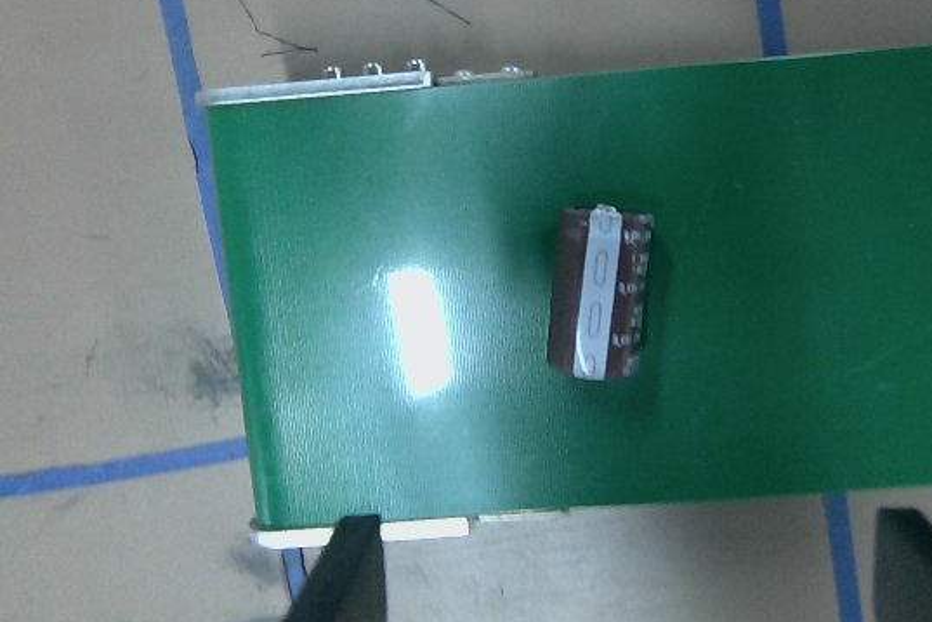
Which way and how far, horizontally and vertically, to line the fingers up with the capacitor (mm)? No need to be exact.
left: 1 mm, up: 20 mm
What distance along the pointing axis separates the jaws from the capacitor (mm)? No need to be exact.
98 mm
